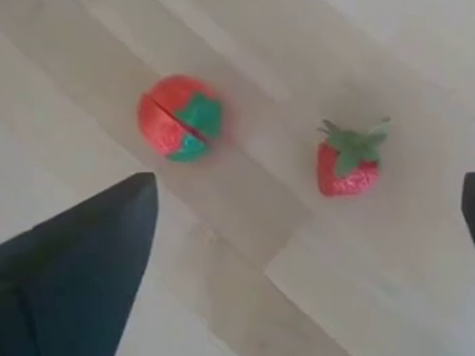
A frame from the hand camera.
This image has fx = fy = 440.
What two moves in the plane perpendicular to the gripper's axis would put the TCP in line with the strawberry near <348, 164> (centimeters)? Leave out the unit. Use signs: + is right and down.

+2.7, +3.4

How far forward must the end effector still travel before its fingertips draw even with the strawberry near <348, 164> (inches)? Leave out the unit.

3.8

